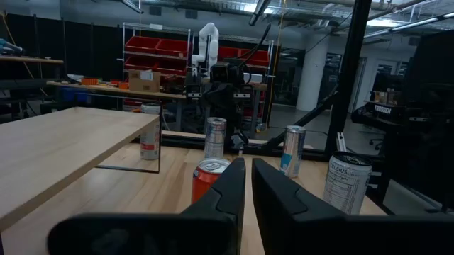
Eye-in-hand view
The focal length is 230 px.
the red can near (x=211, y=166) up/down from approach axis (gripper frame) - down by 11.3 cm
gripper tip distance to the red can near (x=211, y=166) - 24.0 cm
